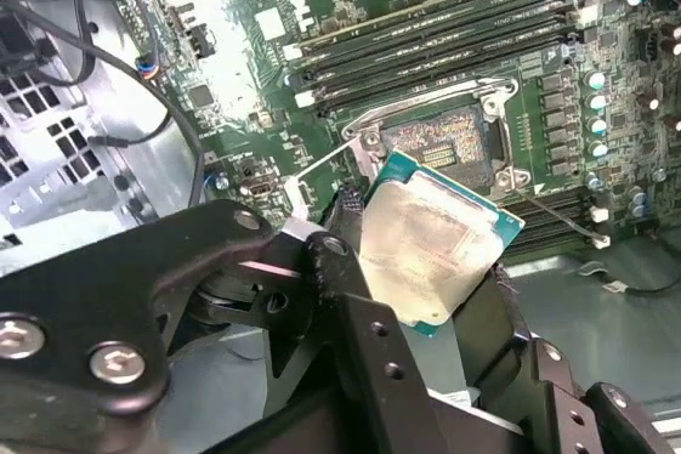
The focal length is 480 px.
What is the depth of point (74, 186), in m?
0.275
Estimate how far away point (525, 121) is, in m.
0.278
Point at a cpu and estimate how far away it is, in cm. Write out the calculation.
Location: (425, 251)
Edge pixels: (363, 213), (481, 281)
Size in pixels = √((481 − 363)² + (281 − 213)²) = 136 px
Physical size ≈ 4.2 cm
Depth = focal length × physical size / size in pixels = 480 × 4.2 / 136 = 14.8 cm
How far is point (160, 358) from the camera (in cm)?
6.4
